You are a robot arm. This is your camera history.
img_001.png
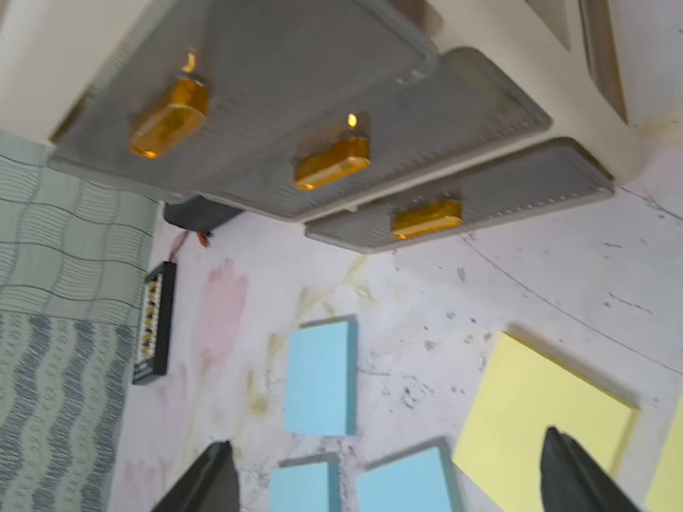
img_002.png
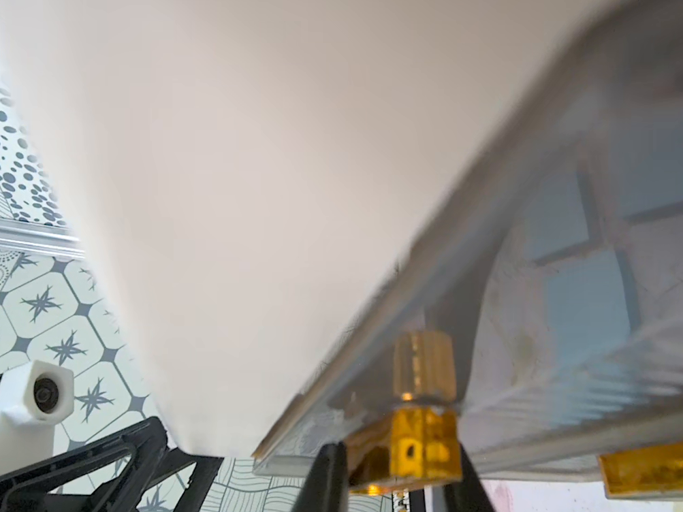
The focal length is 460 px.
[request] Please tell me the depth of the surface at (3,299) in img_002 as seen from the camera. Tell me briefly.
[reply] Close to 28.2 in.
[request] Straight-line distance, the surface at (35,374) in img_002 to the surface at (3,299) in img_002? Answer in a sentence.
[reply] It comes to 20.8 in.
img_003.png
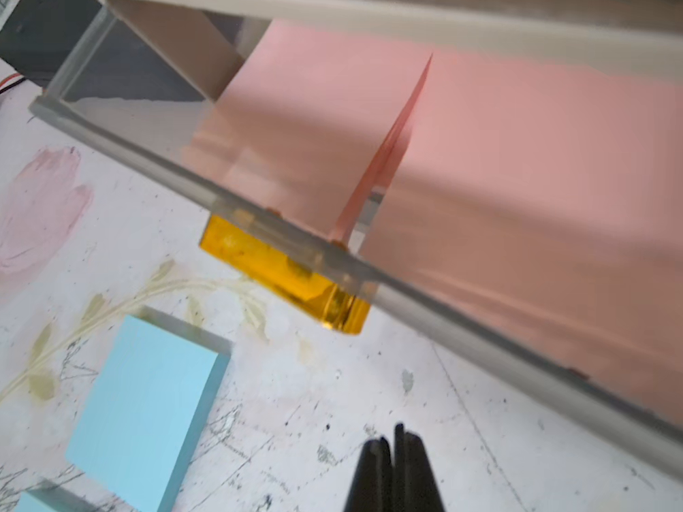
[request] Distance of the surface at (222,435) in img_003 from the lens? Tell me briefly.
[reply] 10.1 in.
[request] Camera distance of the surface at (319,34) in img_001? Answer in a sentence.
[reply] The depth is 5.1 in.
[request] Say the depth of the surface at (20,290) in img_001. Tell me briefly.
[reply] Depth: 27.2 in.
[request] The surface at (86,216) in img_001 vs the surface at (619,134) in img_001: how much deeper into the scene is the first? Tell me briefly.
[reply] Something like 22.1 in.
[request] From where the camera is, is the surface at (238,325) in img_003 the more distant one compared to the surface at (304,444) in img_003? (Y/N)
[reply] Y
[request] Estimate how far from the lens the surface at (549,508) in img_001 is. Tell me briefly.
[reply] Maybe 3.8 in.
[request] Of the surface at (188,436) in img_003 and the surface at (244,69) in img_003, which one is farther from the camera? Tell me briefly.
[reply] The surface at (188,436) in img_003.
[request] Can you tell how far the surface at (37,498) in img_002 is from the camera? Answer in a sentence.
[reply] I'd estimate 9.3 in.
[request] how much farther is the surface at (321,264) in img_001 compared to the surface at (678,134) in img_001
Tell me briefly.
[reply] About 8.2 in.
